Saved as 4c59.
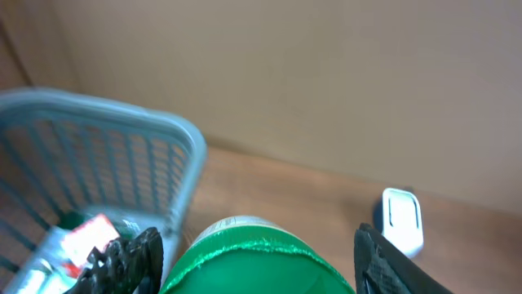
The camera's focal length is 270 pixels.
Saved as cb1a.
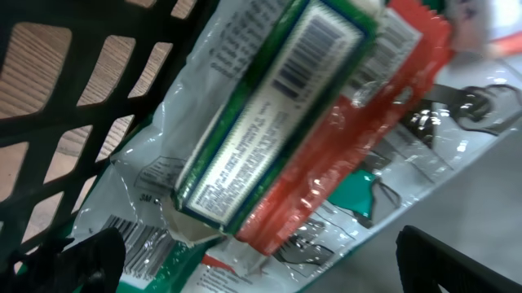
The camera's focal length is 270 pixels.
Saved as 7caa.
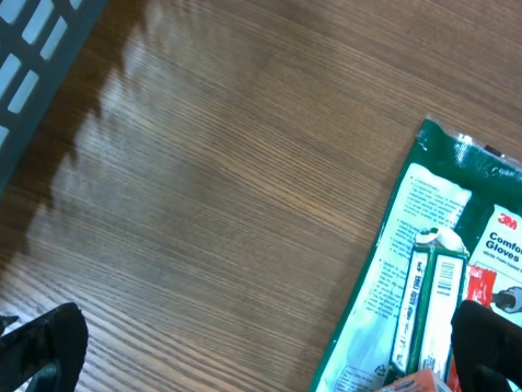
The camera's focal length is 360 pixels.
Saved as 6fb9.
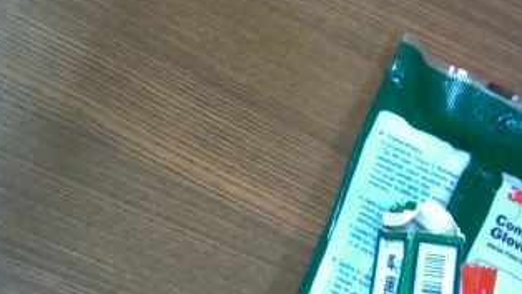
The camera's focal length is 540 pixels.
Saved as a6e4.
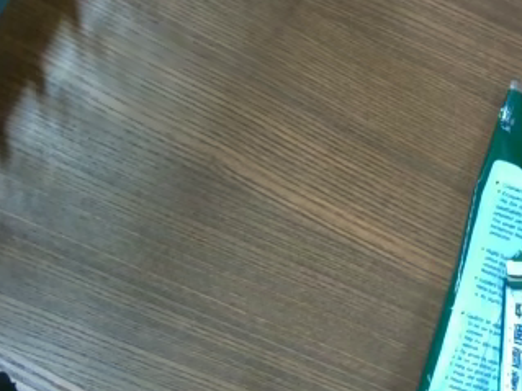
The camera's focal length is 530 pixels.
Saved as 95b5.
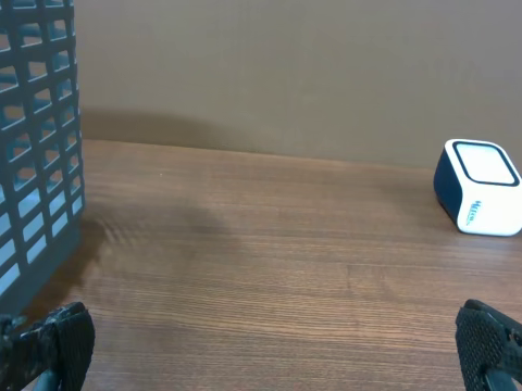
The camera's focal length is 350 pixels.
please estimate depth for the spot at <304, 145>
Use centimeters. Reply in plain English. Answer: I'd estimate 61.9 cm.
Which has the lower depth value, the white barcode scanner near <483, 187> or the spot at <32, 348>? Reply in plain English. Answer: Closer: the spot at <32, 348>
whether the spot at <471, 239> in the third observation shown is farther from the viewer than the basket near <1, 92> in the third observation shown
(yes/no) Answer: Yes.
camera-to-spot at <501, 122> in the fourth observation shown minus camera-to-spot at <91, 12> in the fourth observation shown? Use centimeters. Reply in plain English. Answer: By about 4.5 cm.
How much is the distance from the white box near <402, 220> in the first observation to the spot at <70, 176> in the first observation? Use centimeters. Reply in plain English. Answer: My estimate is 67.2 cm.
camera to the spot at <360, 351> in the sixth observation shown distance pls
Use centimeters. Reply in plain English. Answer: Estimated at 28.5 cm.
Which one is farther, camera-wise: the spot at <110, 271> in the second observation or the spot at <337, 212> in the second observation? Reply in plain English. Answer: That's the spot at <337, 212> in the second observation.
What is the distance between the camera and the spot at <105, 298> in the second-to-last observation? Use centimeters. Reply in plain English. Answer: The depth is 25.9 cm.
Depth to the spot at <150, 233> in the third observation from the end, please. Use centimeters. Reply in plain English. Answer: About 26.0 cm.
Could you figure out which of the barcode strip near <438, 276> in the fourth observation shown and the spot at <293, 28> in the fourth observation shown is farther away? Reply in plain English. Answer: The spot at <293, 28> in the fourth observation shown is more distant.
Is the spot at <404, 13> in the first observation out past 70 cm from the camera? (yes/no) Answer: No.
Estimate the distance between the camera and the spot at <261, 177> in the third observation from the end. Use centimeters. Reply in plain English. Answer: Somewhere near 27.8 cm.
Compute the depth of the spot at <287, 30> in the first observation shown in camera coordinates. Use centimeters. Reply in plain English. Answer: About 49.7 cm.
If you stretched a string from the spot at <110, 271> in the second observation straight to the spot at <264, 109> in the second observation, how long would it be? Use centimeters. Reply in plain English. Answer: Roughly 7.5 cm.
